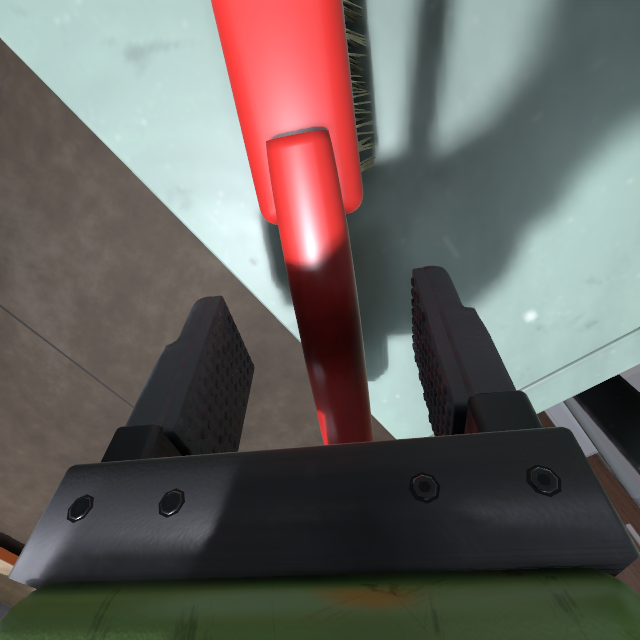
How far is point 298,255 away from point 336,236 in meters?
0.01

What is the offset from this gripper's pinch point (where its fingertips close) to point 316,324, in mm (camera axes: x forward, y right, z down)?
(-4, -3, 0)

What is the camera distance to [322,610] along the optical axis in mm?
48

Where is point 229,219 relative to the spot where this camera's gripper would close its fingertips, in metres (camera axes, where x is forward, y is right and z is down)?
(0.052, -0.047, -0.052)

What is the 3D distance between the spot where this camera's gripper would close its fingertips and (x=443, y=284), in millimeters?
45

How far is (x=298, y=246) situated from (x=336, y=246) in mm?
12

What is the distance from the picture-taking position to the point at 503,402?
72 millimetres

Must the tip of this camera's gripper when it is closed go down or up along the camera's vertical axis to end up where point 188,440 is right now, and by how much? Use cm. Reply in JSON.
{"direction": "down", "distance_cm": 2.8}

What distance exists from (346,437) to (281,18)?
0.450 feet

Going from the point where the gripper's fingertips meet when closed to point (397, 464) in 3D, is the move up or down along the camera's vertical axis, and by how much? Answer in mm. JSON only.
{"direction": "down", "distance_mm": 23}

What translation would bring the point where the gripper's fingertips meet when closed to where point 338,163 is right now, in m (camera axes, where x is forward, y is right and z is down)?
(-0.019, 0.004, -0.049)

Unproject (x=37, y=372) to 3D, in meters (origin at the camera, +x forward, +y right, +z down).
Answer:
(1.332, -1.033, 0.192)

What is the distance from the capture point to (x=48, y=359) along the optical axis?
4.270 feet

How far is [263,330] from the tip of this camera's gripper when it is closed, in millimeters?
1081

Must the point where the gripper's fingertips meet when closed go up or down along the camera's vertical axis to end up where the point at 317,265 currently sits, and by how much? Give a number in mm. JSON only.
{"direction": "up", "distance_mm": 19}

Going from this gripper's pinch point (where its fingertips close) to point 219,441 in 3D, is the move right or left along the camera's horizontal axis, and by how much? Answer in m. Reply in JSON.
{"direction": "left", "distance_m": 0.031}

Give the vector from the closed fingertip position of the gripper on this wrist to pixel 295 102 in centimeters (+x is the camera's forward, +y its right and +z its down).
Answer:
(-2.7, -0.8, -6.4)

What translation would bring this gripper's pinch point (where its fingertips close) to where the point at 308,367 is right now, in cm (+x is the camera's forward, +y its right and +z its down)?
(0.5, -0.6, 1.6)

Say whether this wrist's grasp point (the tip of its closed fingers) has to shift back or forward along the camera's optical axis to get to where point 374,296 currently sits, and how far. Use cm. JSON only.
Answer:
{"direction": "forward", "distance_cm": 6.7}

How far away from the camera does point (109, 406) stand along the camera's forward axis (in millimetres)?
1389
